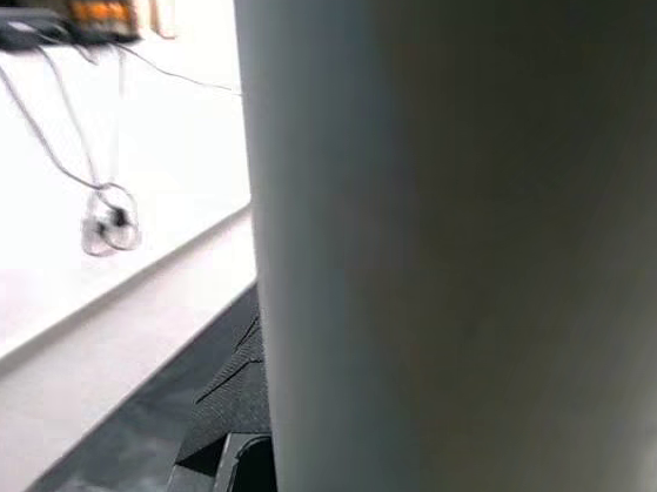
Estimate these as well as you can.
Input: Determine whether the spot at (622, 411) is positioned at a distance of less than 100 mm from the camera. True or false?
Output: true
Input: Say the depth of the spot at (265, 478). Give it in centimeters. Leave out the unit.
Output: 6.7
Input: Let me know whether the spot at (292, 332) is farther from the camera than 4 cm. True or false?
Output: true
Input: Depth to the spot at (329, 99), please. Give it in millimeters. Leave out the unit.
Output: 42
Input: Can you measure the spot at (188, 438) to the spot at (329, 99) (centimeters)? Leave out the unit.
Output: 5.3
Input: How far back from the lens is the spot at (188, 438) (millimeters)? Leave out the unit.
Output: 69
